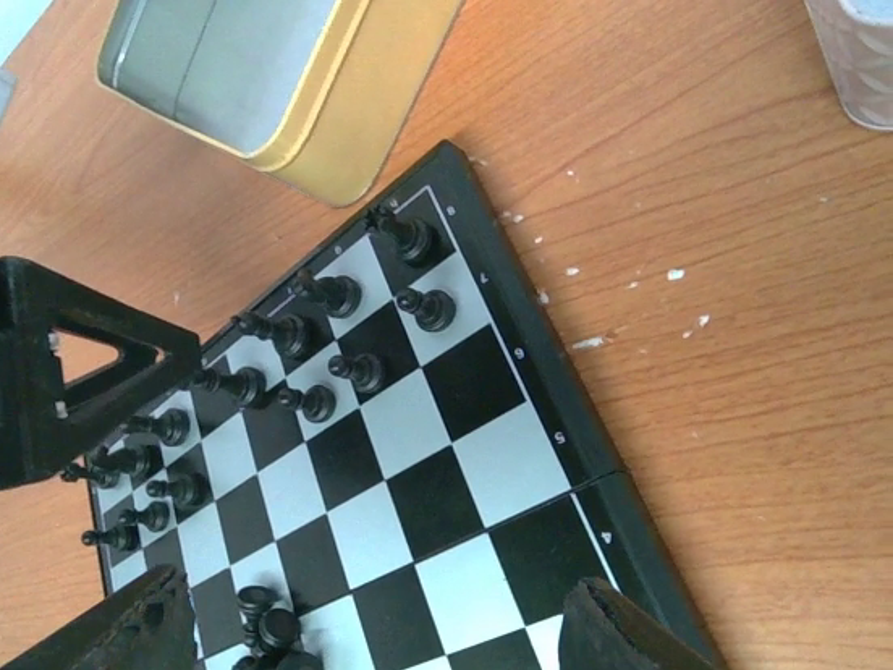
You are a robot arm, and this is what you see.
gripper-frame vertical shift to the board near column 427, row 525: 8 cm down
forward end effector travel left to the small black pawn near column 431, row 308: 14 cm
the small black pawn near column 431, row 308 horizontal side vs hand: Right
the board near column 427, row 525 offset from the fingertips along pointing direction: 11 cm
